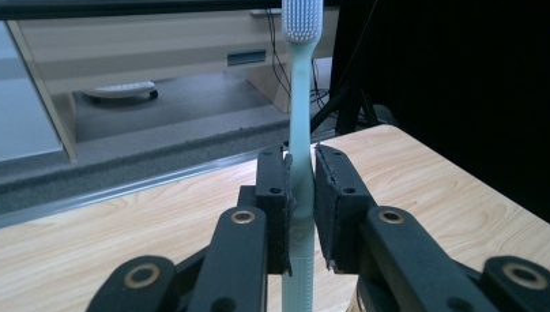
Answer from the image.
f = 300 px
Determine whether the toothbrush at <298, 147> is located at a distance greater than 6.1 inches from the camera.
no
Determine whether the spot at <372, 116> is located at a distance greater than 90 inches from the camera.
no
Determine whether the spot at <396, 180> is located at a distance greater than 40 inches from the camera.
no
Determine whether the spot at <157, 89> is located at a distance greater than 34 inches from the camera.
yes
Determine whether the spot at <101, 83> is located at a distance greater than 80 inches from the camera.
no
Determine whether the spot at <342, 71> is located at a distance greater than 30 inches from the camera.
yes
